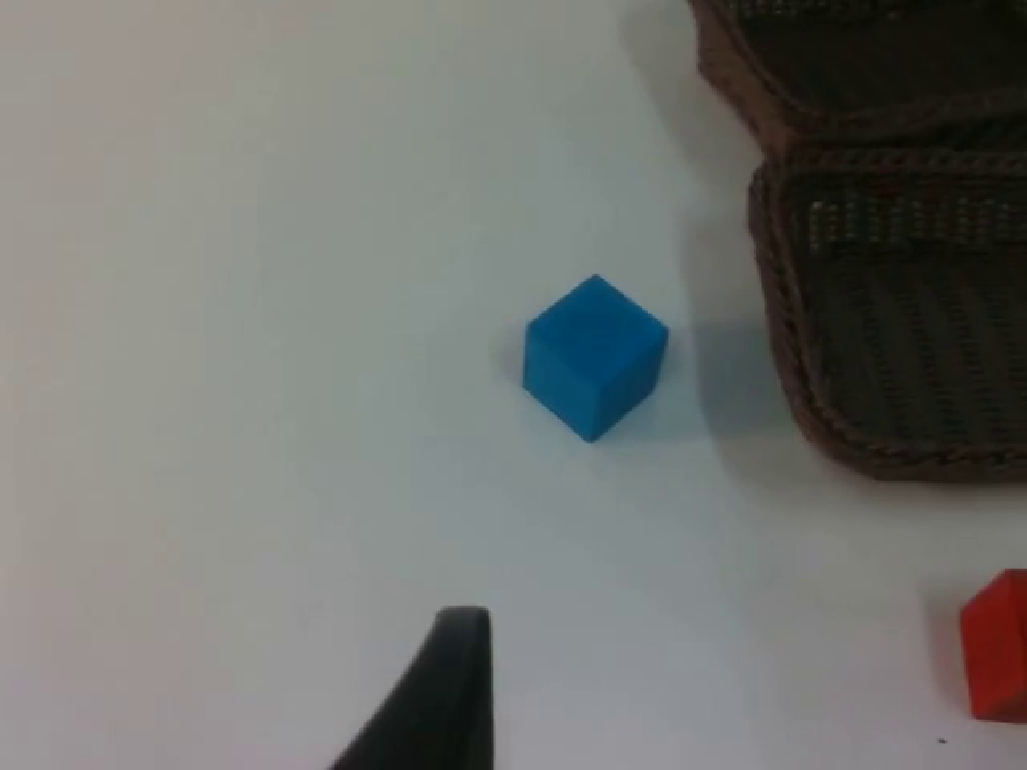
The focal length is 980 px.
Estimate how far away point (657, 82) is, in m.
0.640
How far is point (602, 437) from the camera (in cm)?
48.4
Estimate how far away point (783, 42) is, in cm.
64.1
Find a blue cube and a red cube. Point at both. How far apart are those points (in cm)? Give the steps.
Blue cube: pixel (594, 348), depth ≈ 45.3 cm
Red cube: pixel (992, 621), depth ≈ 40.6 cm
Offset in the image plane ≈ 19.5 cm
Depth offset = 45.3 - 40.6 = 4.7 cm
Total distance = √(offset in the image plane² + depth offset²) = √(19.5² + 4.7²) = 20.1 cm
